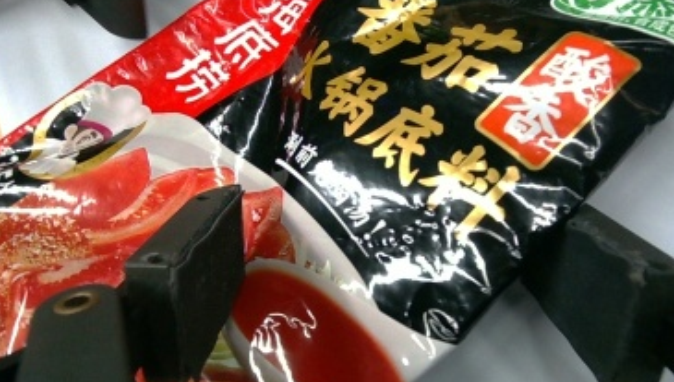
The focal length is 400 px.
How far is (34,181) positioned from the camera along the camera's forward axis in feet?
0.375

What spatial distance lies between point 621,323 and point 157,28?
0.214 metres

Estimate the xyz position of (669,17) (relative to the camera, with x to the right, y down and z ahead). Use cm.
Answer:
(7.6, -3.9, 8.8)

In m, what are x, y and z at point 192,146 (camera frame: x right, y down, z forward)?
(-0.042, -0.013, 0.116)

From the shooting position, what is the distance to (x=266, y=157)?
110 millimetres

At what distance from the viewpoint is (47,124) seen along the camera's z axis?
0.129 meters

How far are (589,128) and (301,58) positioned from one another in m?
0.080

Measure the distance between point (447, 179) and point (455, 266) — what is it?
0.019 meters

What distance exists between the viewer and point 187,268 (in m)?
0.061

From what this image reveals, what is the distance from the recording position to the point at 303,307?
0.290 ft

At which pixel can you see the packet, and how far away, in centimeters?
(431,126), 9.4 centimeters

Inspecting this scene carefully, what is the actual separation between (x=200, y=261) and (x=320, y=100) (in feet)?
0.190

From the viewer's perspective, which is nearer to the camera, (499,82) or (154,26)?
(499,82)

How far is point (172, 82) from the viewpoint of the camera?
0.431 feet

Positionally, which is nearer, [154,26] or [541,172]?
[541,172]

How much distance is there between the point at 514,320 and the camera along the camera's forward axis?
0.333 ft

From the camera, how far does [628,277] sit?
6.1 centimetres

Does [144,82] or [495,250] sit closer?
[495,250]
